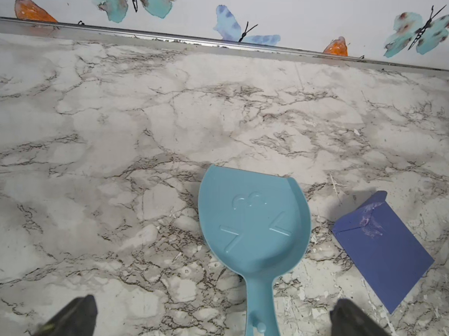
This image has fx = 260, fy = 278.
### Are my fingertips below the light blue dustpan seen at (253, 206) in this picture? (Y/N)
Y.

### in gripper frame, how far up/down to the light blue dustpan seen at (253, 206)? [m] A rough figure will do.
It's 0.11 metres down in the gripper's frame.

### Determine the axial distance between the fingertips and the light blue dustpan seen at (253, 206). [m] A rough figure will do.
Something like 0.21 metres.

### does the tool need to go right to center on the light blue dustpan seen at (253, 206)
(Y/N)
Y.

